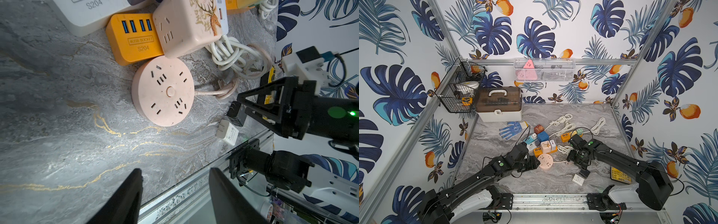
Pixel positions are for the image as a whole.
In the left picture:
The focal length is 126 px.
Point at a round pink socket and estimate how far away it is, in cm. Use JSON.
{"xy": [163, 91], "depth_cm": 18.6}
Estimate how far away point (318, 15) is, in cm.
48.3
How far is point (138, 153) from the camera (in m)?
0.200
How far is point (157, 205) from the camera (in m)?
0.230
